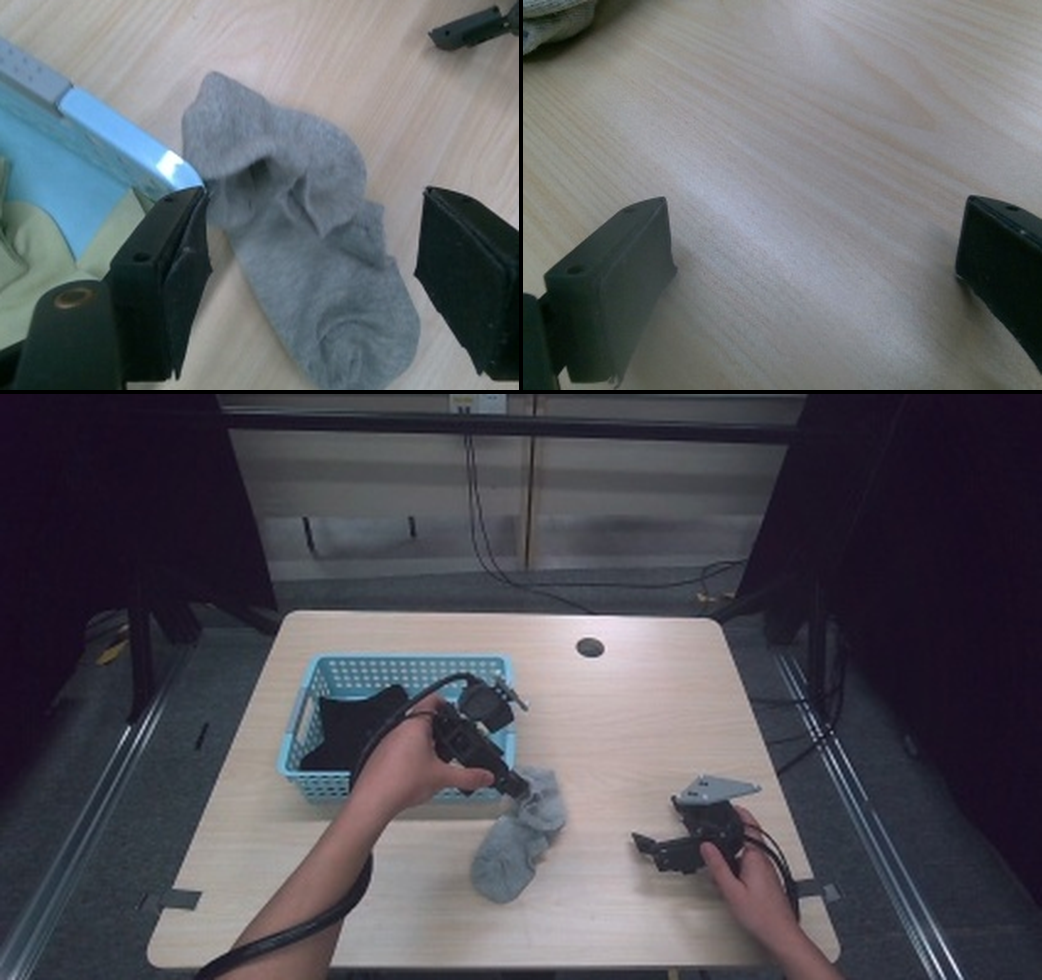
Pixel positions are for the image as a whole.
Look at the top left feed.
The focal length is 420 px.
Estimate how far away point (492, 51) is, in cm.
27.6
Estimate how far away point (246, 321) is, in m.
0.223
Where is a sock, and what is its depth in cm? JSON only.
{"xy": [303, 240], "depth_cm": 22.3}
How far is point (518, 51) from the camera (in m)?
0.279
